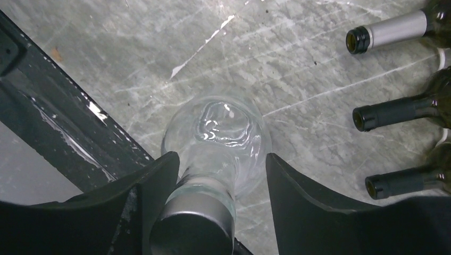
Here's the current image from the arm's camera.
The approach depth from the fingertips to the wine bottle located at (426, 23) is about 147 millimetres.
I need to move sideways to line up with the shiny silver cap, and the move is 8 millimetres left.
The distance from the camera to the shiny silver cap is 89 millimetres.
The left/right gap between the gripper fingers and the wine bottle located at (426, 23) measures 204 millimetres right.
